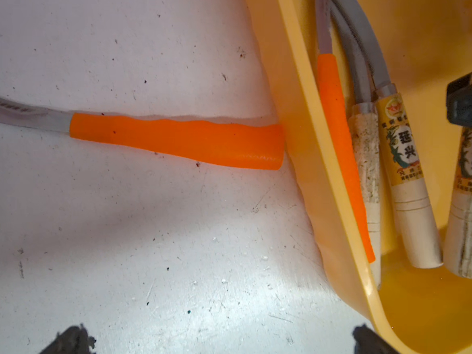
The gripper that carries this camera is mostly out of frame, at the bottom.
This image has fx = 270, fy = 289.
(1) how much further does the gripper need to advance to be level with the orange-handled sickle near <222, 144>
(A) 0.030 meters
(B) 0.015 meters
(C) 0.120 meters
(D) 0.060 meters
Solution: (C) 0.120 meters
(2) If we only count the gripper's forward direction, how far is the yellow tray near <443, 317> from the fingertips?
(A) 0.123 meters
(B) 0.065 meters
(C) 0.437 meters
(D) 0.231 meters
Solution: (B) 0.065 meters
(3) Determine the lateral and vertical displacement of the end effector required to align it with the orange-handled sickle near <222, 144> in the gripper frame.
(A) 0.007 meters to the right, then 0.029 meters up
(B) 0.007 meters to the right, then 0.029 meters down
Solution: (A) 0.007 meters to the right, then 0.029 meters up
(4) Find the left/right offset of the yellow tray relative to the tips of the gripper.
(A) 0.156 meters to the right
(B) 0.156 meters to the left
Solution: (A) 0.156 meters to the right
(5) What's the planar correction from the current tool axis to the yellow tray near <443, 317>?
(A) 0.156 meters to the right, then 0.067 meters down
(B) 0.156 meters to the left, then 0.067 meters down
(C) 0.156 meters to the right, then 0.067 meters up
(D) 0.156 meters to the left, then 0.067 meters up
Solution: (A) 0.156 meters to the right, then 0.067 meters down
